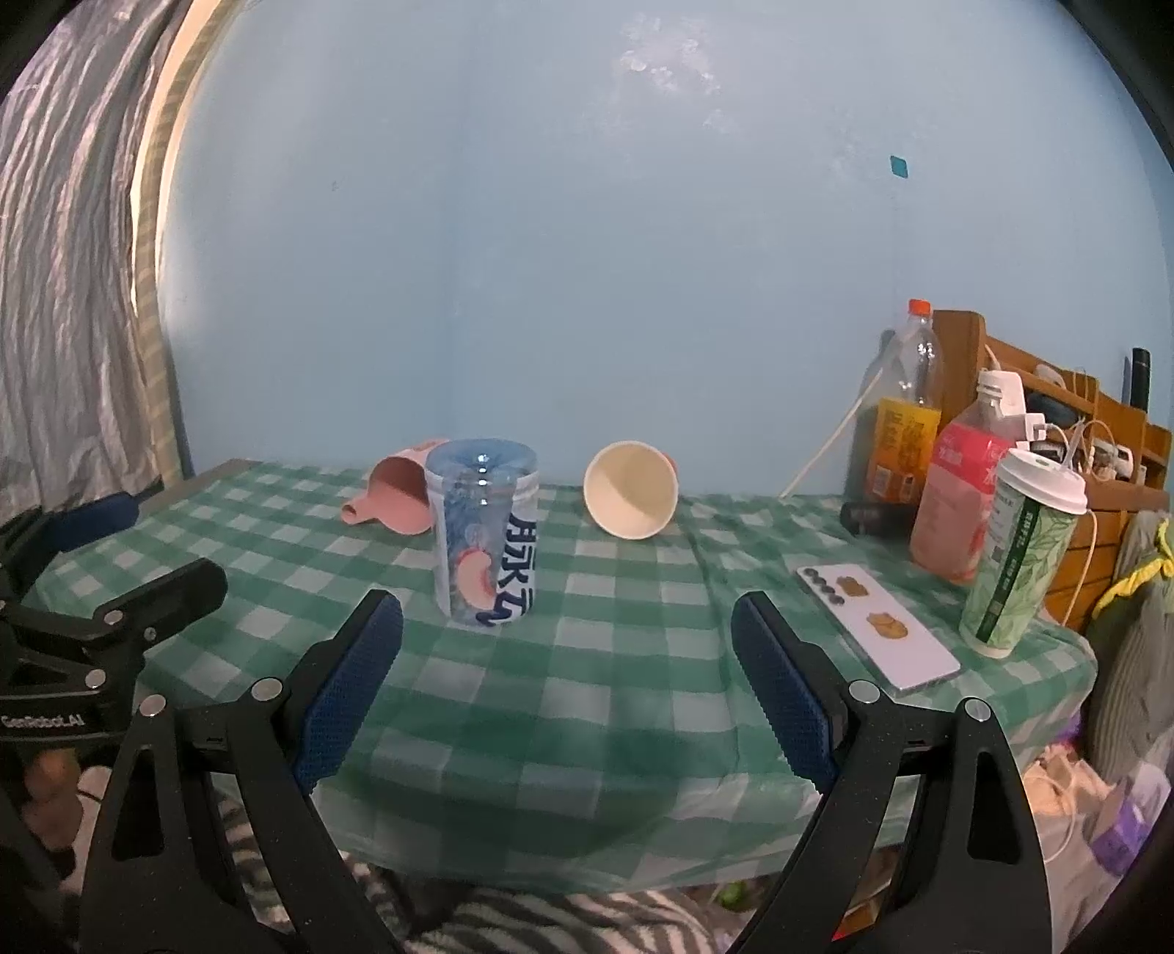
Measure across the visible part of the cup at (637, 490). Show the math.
Actual size ≈ 8.7 cm
Edges: (583, 490), (679, 490)
Size in the image = 679 - 583 = 96 px
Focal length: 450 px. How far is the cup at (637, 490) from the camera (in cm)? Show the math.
Distance = focal length × actual size / size in the image = 450 × 8.7 / 96 = 40.8 cm
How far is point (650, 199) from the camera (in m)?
0.431
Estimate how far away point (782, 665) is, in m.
0.081
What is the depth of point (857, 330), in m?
0.454
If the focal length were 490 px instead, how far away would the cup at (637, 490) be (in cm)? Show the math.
Distance = focal length × actual size / size in the image = 490 × 8.7 / 96 = 44.4 cm
